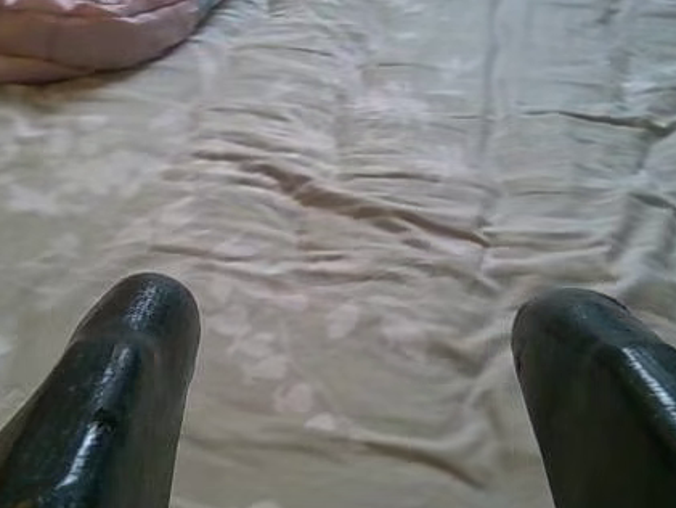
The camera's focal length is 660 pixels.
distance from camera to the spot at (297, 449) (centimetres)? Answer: approximately 34.8 cm
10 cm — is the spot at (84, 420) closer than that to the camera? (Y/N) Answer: Y
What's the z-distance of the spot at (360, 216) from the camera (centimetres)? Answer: approximately 50.8 cm
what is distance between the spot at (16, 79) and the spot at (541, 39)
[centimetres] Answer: approximately 57.2 cm
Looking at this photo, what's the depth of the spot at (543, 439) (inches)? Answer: approximately 3.8 in
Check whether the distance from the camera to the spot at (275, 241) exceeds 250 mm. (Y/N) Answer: Y
